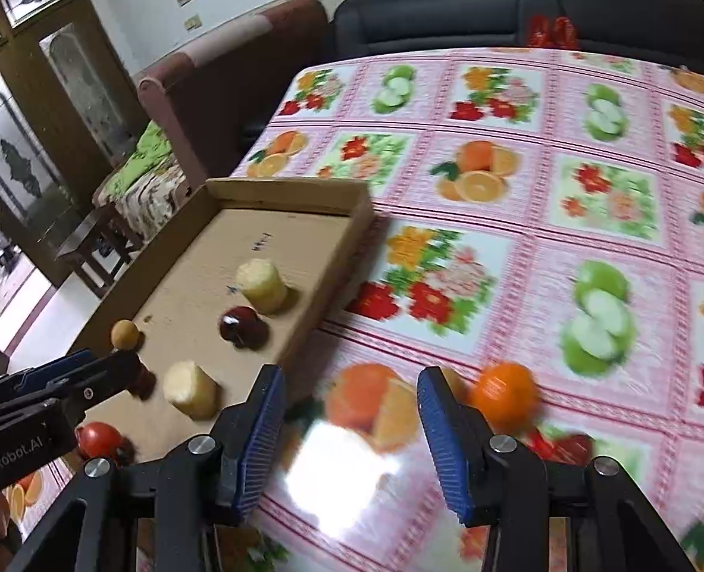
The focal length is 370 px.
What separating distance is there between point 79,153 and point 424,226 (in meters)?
3.169

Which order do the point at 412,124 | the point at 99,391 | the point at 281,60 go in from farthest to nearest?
1. the point at 281,60
2. the point at 412,124
3. the point at 99,391

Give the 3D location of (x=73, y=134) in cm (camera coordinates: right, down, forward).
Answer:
(-223.8, -121.5, 213.2)

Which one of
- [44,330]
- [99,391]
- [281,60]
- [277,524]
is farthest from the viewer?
[44,330]

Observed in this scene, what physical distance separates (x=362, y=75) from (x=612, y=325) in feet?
1.361

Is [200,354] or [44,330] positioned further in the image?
[44,330]

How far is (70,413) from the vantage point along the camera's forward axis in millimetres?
105

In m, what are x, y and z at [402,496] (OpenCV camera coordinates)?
(0.026, 0.109, 0.167)

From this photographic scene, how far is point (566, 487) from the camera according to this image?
6.2 cm

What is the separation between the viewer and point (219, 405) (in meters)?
0.227

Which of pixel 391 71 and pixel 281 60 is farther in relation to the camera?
pixel 281 60

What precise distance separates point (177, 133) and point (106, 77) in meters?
2.155

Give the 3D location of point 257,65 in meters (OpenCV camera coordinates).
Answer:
(-0.380, -0.890, 1.255)

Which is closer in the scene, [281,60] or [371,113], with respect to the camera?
[371,113]

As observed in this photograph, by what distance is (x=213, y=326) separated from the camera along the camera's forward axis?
27.6cm

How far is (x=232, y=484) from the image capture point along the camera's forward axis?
67mm

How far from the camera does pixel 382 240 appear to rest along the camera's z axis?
0.293m

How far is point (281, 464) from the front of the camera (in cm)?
19.7

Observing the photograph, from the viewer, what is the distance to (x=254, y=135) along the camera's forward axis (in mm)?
1267

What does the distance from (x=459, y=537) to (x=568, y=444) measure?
70 mm

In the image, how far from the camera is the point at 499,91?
0.340 meters

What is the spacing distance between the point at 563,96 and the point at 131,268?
481 mm

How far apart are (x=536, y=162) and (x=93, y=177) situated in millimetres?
3254
